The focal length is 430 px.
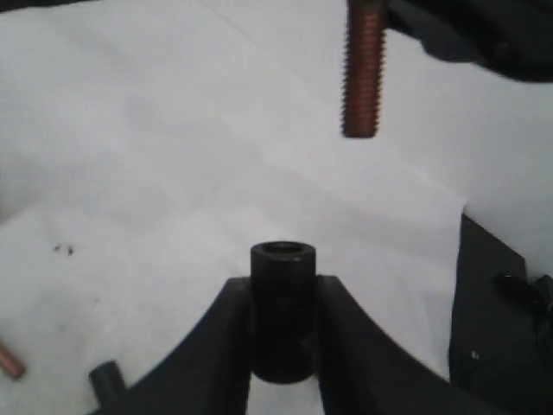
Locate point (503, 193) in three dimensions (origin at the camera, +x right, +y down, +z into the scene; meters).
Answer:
(0.309, 0.006, 0.587)

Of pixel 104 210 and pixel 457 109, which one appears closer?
pixel 104 210

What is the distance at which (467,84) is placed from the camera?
0.537 metres

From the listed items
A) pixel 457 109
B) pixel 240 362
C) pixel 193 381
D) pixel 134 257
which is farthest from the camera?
pixel 457 109

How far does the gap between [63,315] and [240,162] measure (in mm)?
246

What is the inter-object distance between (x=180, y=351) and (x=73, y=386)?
236mm

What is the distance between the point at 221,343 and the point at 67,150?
361 mm

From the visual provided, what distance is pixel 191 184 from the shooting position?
16.91 inches

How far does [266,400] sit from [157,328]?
3.80 inches

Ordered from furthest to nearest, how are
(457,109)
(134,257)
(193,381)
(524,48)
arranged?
1. (457,109)
2. (134,257)
3. (524,48)
4. (193,381)

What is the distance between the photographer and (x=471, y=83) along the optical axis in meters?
0.535

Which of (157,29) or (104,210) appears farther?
(157,29)

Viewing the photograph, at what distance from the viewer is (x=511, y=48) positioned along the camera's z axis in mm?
168

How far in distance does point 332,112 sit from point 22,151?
1.394 ft

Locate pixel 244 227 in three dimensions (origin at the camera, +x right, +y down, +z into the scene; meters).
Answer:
(-0.032, 0.039, 0.424)

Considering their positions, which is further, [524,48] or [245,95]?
[245,95]

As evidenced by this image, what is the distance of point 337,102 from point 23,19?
409 millimetres

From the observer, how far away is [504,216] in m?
0.603

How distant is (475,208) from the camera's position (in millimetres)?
615

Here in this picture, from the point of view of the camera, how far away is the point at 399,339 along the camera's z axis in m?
0.406

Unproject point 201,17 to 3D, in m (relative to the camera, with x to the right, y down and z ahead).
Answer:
(-0.117, -0.266, 0.667)

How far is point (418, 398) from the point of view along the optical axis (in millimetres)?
64

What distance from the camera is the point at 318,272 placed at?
0.432 metres
